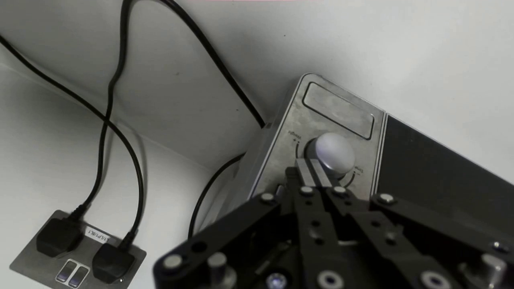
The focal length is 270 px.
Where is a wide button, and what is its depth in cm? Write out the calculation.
Position in the image: (338, 110)
Edge pixels: (305, 91), (371, 128)
Apparent span = √((371 − 305)² + (128 − 91)²) = 76 px
Real span ≈ 6.0 cm
Distance from the camera = focal length × real span / apparent span = 270 × 6.0 / 76 = 21.3 cm
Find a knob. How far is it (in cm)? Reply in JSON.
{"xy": [335, 153], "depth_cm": 17.9}
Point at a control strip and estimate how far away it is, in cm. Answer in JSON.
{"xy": [315, 124], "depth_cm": 20.0}
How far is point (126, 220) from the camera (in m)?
0.418
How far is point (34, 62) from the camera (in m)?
0.418
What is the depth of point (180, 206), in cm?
44.9
